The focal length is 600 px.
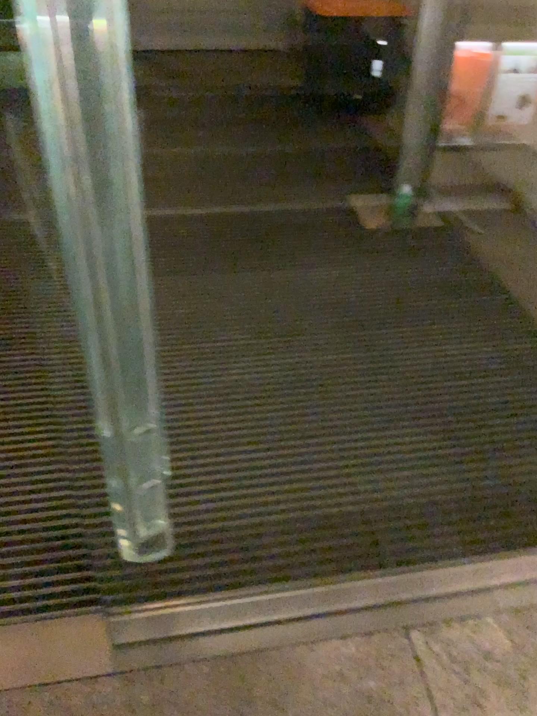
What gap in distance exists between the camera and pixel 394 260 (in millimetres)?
2703

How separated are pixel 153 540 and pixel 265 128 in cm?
355

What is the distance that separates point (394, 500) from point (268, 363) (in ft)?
2.20

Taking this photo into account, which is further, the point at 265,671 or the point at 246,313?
the point at 246,313

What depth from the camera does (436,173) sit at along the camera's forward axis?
3.53 m

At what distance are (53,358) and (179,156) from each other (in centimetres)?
199

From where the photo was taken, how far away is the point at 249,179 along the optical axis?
133 inches

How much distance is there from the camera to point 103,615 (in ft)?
4.36

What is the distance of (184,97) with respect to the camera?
4.64 m

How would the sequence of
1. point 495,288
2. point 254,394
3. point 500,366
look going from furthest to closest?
point 495,288 → point 500,366 → point 254,394

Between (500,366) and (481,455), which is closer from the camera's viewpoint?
(481,455)

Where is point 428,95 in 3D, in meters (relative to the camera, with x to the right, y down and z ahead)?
(0.71, -1.12, 2.64)

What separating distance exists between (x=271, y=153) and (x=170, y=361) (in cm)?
208

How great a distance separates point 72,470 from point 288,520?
611 mm

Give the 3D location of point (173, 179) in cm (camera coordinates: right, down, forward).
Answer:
(-52, -95, 332)

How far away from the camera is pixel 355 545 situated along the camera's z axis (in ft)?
4.97

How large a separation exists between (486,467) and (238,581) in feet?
2.64

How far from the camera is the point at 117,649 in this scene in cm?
127

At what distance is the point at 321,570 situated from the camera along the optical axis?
1.45 metres

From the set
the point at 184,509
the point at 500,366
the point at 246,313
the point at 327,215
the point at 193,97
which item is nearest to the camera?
the point at 184,509

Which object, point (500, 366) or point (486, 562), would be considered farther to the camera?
point (500, 366)

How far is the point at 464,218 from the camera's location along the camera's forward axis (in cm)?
303

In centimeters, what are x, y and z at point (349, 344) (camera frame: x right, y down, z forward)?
(30, -2, 219)
